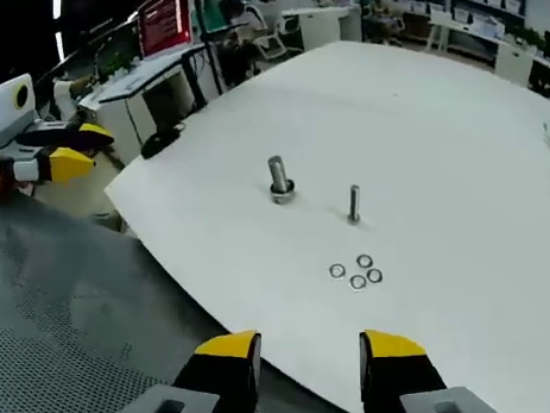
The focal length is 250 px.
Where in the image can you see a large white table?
[459,129]

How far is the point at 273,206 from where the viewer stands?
0.36m

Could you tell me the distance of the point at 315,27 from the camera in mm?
2836

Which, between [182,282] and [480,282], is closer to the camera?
[480,282]

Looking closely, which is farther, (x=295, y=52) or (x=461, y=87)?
(x=295, y=52)

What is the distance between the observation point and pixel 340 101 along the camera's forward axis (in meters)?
0.54

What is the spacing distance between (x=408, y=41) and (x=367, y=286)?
511.9 centimetres

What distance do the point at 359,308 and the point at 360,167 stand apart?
0.23 meters

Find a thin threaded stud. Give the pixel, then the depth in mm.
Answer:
[353, 202], 285 mm

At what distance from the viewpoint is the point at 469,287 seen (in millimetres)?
210

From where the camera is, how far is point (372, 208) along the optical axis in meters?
0.32

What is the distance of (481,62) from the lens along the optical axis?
2.64m

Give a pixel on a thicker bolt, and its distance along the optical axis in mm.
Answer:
(279,179), 338 mm

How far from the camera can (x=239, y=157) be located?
0.46 metres

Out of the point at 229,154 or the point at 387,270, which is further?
the point at 229,154

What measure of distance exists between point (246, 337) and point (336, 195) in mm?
279

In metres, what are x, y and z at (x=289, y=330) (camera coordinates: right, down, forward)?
(0.013, 0.127, 0.237)

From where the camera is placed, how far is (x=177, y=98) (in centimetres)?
204.6

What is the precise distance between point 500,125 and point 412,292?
1.669 feet

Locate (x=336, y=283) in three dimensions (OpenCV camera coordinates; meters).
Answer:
(0.067, 0.084, 0.259)
